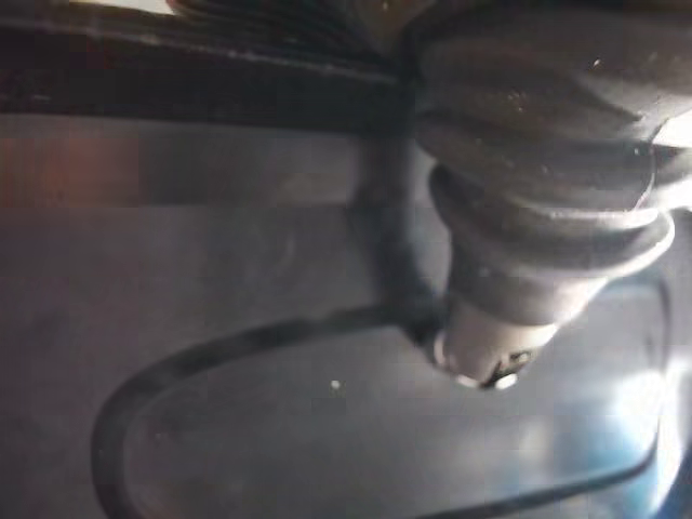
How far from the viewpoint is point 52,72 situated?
8.6cm

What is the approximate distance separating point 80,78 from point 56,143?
3.6cm

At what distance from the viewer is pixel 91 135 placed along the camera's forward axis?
0.402ft

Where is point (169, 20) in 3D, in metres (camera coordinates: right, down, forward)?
(-0.053, -0.070, 0.091)

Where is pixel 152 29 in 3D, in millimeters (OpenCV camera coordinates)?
(-56, -66, 89)

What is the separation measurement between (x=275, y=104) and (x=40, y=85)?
0.06m

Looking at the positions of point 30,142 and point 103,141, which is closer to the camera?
point 30,142

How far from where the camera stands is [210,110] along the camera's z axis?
0.342 feet

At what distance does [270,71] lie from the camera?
0.10 meters

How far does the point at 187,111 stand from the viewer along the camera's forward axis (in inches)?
4.15

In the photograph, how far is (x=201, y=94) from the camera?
0.332ft

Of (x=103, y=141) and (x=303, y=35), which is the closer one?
(x=303, y=35)

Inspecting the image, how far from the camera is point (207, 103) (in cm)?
10.3

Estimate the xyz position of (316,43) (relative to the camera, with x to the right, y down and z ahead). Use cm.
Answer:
(-1.2, -6.7, 9.8)

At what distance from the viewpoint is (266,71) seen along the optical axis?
9.9 centimetres

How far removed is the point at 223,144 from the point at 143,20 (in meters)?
0.04

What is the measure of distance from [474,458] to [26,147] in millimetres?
206

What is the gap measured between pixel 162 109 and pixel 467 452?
17.5 centimetres

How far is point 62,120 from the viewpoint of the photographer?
3.82 inches

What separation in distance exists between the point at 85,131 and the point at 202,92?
0.05 m
